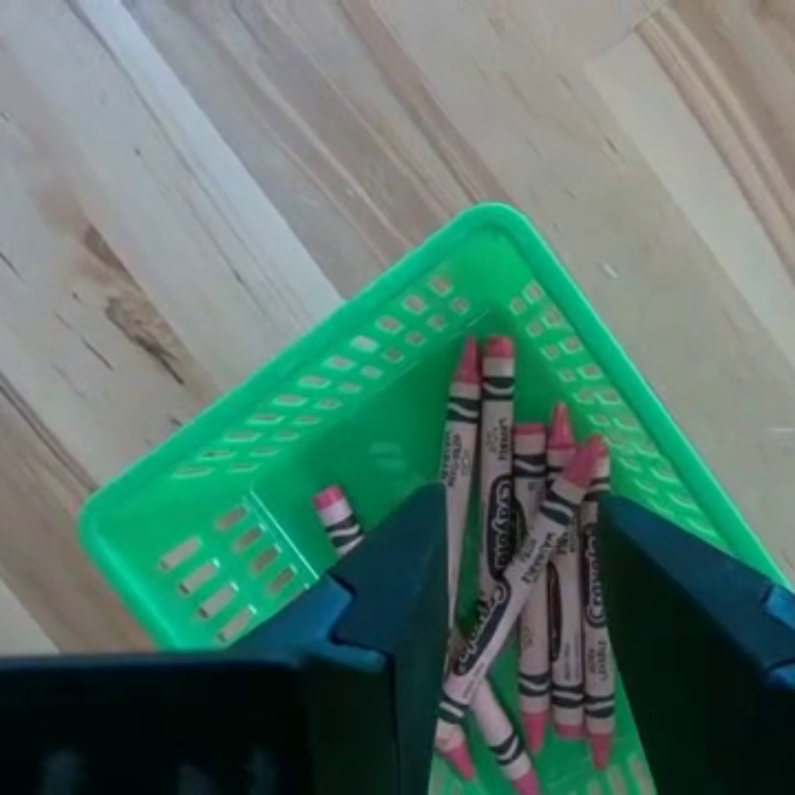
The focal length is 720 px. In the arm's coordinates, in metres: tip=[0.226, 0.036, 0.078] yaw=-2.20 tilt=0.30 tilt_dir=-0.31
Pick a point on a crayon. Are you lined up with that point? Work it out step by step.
Crayon: at (531, 433)
Going straight down, the gripper lands at: (543, 445)
Gap right in the image ≈ -0.004 m
Gap up in the image ≈ 0.003 m
Image right, in the arm's axes = (cos(yaw), sin(yaw)) = (cos(-2.20), sin(-2.20)) = (-0.589, -0.808)
Image up, in the arm's axes = (-sin(yaw), cos(yaw)) = (0.808, -0.589)
Move = gap right × image right + gap up × image up = -0.004 × (-0.589, -0.808) + 0.003 × (0.808, -0.589) = (0.005, 0.001) m
Goal = tip + move = (0.226, 0.036) + (0.005, 0.001) = (0.231, 0.037) m
Distance to move = √(0.005² + 0.001²) = 0.005 m
Lined up (within 0.02 m)? 0.005 < 0.02, so yes
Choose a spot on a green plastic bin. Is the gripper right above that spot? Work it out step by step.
Green plastic bin: at (202, 531)
Going straight down, the gripper lands at: (543, 445)
Gap right in the image ≈ -0.084 m
Gap up in the image ≈ -0.019 m
Image right, in the arm's axes = (cos(yaw), sin(yaw)) = (cos(-2.20), sin(-2.20)) = (-0.589, -0.808)
Image up, in the arm's axes = (-sin(yaw), cos(yaw)) = (0.808, -0.589)
Move = gap right × image right + gap up × image up = -0.084 × (-0.589, -0.808) + (-0.019) × (0.808, -0.589) = (0.034, 0.079) m
Goal = tip + move = (0.226, 0.036) + (0.034, 0.079) = (0.260, 0.115) m
Distance to move = √(0.034² + 0.079²) = 0.086 m
Lined up (within 0.02 m)? 0.086 ≥ 0.02, so no
